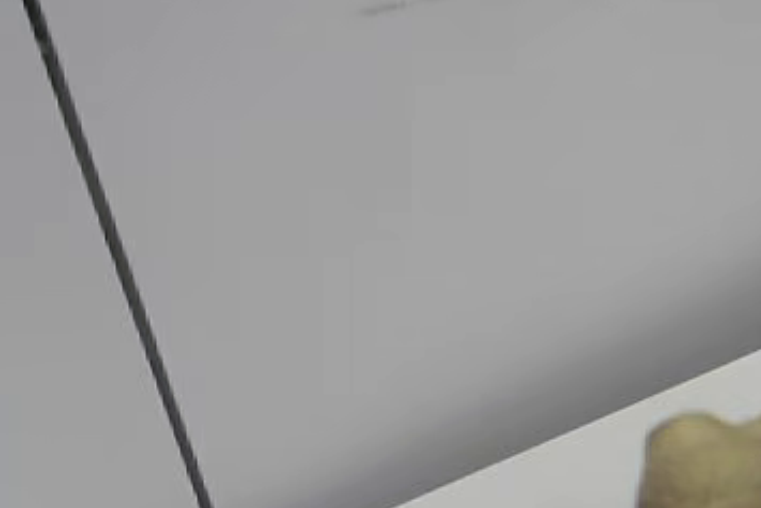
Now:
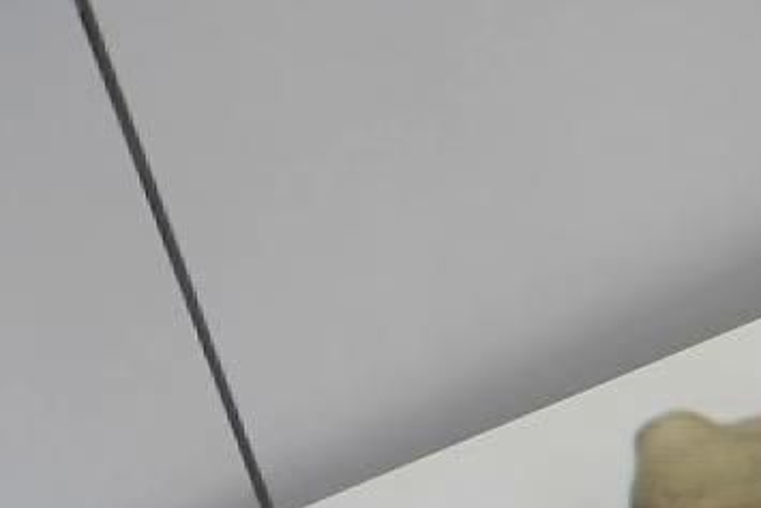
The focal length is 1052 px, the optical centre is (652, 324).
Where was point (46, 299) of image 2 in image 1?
[3, 354]
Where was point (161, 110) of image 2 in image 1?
[125, 162]
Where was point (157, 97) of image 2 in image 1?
[121, 149]
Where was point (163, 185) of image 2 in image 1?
[126, 237]
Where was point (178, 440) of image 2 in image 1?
[138, 496]
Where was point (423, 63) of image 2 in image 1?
[390, 113]
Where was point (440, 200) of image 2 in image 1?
[407, 249]
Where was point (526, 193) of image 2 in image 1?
[494, 242]
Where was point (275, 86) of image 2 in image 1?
[241, 138]
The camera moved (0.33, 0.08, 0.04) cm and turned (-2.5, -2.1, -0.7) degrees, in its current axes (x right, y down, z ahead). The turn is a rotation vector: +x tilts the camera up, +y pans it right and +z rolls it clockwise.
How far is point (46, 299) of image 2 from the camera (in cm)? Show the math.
Same point in image 1: (3, 354)
Lens distortion: too large to triangulate
Depth ≈ 40.8 cm
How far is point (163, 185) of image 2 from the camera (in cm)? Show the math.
Same point in image 1: (126, 237)
Lens distortion: small
Without the rotation = (126, 237) rotated by (2.5, 2.1, 0.7) degrees = (172, 186)
Disparity in x = 172 - 163 = 9 px, too small to triangulate
Depth ≈ 41.5 cm
